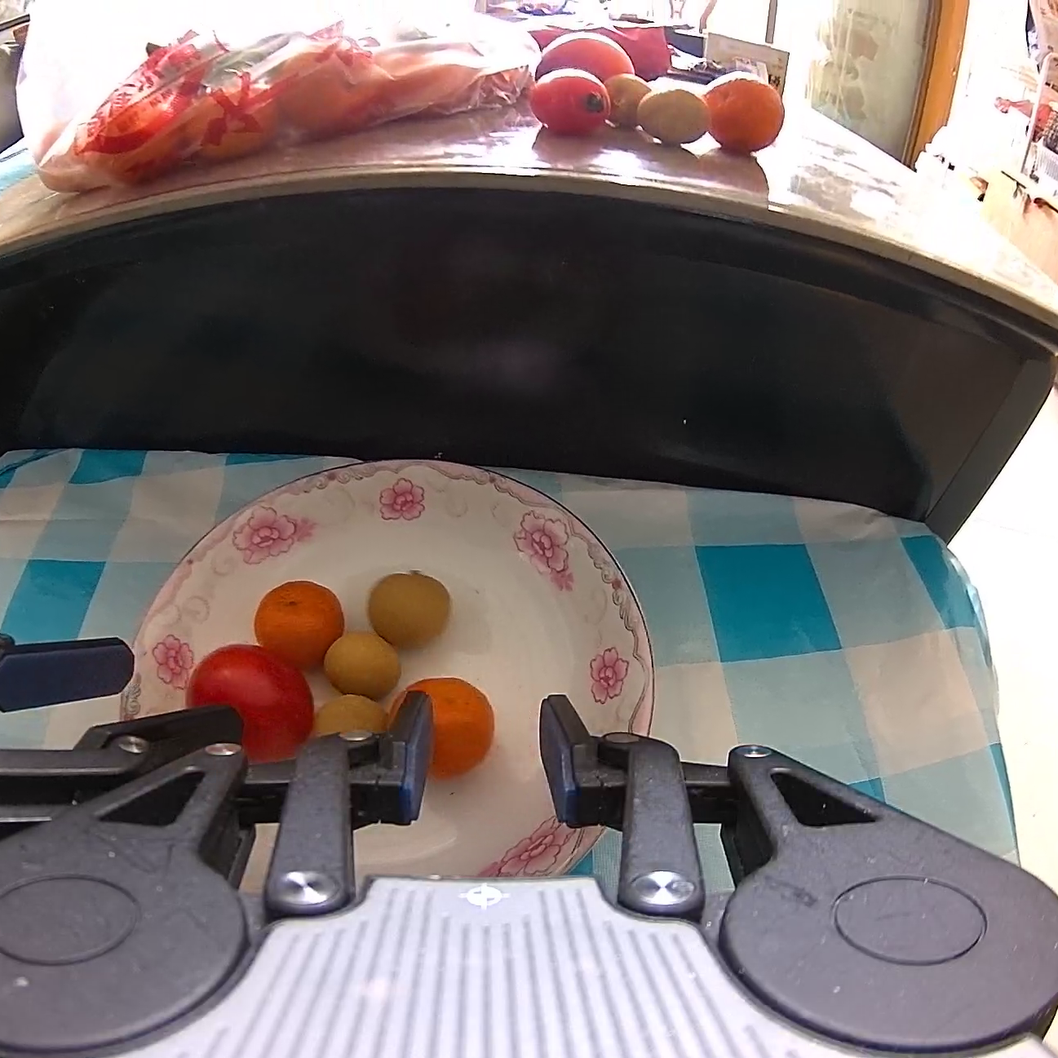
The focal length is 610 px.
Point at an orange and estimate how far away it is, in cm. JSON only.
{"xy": [298, 617], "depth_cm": 20.4}
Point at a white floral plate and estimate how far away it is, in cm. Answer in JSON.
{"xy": [542, 613], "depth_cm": 22.2}
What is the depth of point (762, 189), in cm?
15.7
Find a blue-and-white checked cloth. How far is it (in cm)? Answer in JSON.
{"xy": [824, 631], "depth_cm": 22.1}
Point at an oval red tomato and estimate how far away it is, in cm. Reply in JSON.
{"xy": [569, 101], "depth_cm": 17.3}
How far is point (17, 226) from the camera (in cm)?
18.9
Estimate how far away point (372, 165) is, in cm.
16.2
